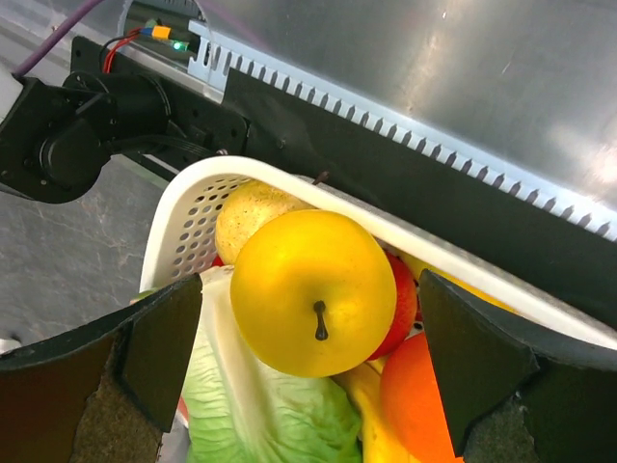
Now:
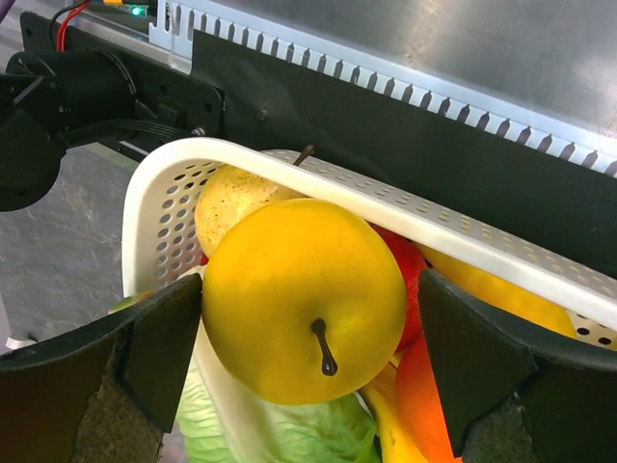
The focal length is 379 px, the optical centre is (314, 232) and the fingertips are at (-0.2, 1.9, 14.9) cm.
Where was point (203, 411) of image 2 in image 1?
[212, 393]
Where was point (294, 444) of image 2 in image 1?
[290, 428]
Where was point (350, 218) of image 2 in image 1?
[355, 225]
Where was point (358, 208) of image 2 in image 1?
[362, 222]
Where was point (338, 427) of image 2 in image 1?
[329, 418]
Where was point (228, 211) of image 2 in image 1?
[250, 221]
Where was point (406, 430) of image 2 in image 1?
[388, 426]
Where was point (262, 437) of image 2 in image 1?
[264, 417]
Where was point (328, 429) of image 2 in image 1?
[320, 418]
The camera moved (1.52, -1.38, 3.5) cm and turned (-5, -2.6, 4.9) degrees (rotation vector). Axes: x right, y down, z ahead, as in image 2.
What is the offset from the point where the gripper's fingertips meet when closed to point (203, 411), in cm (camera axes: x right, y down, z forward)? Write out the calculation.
Match in image 1: (212, 393)
Lens distortion: small
Without the rotation = (212, 393) rotated by (5, 2.6, -4.9) degrees = (245, 361)
Disparity in y = 361 - 411 = -50 px
Pixels from centre = 361 - 232 = 129 px
Depth = (focal length * move down - pixels from centre * move ahead) / disparity = (379 * (-1.38) - 129 * 3.5) / (-50) = (-523.02 - 451.5) / (-50) = -974.52 / (-50) = 19.5 cm
Right of the camera = (x - centre x) * depth / focal length = (203 - 314) * 19.5 / 379 = -5.7 cm
Down from the camera = (y - centre y) * depth / focal length = (411 - 232) * 19.5 / 379 = 9.2 cm
Offset = (right, down, depth) - fingertips = (-5.7, 9.2, 19.5) - (-0.2, 1.9, 14.9) = (-5.5, 7.3, 4.6) cm
Would closing now pinch that exact spot? no
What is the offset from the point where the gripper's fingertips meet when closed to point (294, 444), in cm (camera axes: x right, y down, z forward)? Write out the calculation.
Match in image 1: (290, 428)
Lens distortion: small
Without the rotation = (290, 428) rotated by (5, 2.6, -4.9) degrees = (323, 388)
Disparity in y = 388 - 444 = -56 px
Pixels from centre = 388 - 232 = 156 px
Depth = (focal length * move down - pixels from centre * move ahead) / disparity = (379 * (-1.38) - 156 * 3.5) / (-56) = (-523.02 - 546) / (-56) = -1069.02 / (-56) = 19.1 cm
Right of the camera = (x - centre x) * depth / focal length = (294 - 314) * 19.1 / 379 = -1.0 cm
Down from the camera = (y - centre y) * depth / focal length = (444 - 232) * 19.1 / 379 = 10.7 cm
Offset = (right, down, depth) - fingertips = (-1.0, 10.7, 19.1) - (-0.2, 1.9, 14.9) = (-0.8, 8.8, 4.2) cm
Would closing now pinch that exact spot? no
